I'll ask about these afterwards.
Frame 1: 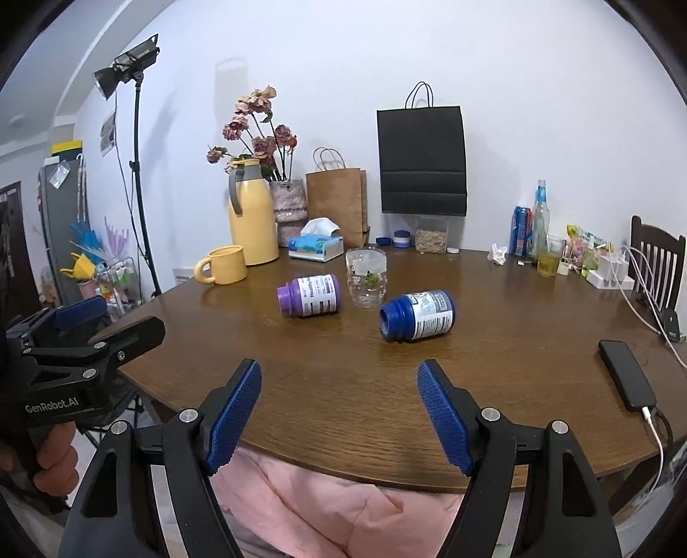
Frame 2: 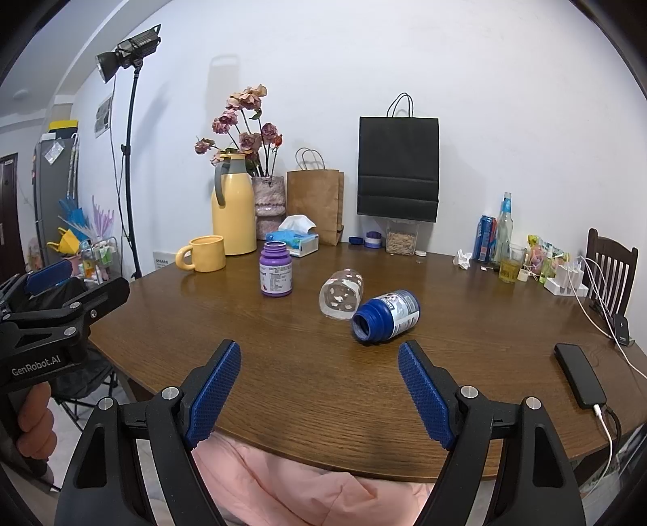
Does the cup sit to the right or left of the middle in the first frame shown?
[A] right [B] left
B
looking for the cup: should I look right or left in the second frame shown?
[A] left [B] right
B
